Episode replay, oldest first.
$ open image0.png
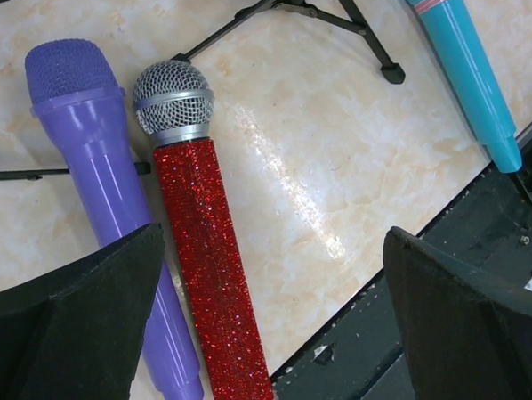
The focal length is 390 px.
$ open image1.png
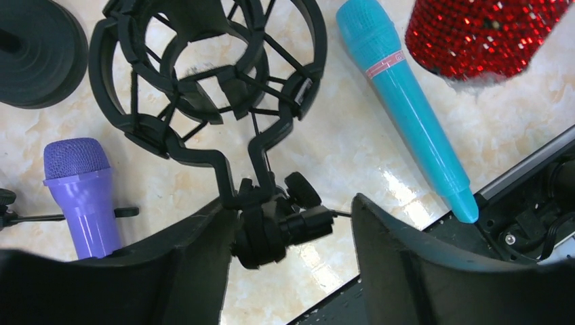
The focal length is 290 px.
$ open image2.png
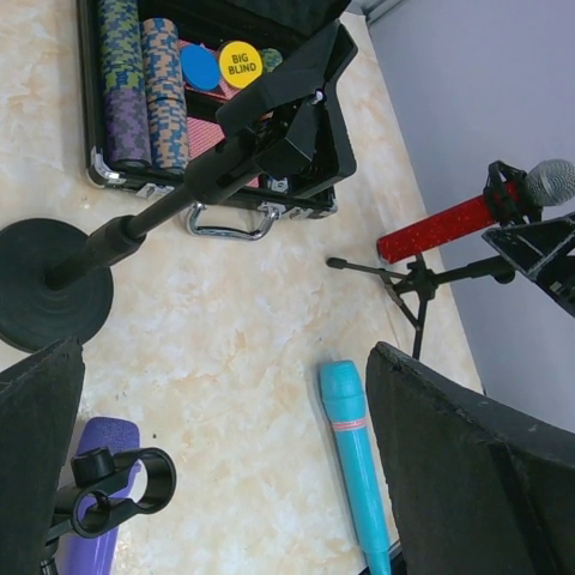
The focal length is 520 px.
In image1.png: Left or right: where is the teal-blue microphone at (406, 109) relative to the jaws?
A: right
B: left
A
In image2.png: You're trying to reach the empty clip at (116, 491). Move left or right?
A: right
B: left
B
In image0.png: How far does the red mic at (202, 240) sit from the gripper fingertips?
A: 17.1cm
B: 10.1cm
B
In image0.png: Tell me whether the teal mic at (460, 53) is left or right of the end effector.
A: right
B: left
A
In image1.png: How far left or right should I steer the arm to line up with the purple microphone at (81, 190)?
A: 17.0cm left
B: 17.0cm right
A
